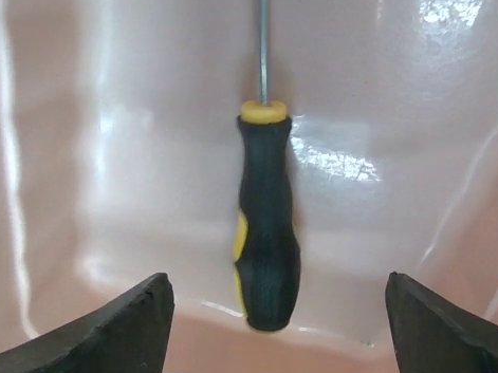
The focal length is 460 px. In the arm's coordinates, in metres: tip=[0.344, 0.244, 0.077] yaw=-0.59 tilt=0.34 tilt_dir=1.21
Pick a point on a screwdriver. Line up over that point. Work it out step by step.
Screwdriver: at (266, 224)
Spot straight below the gripper: (292, 204)
Offset right in the picture ≈ -0.010 m
Offset up in the picture ≈ -0.007 m
Picture right, in the arm's axes = (cos(yaw), sin(yaw)) = (cos(-0.59), sin(-0.59)) = (0.831, -0.556)
Picture up, in the arm's axes = (-sin(yaw), cos(yaw)) = (0.556, 0.831)
Move = offset right × picture right + offset up × picture up = -0.010 × (0.831, -0.556) + (-0.007) × (0.556, 0.831) = (-0.012, 0.000) m
New position = tip + move = (0.344, 0.244) + (-0.012, 0.000) = (0.332, 0.244) m
Length of the move = √((-0.012)² + 0.000²) = 0.012 m
Lined up before moving (within 0.02 m)? 0.012 < 0.02, so yes
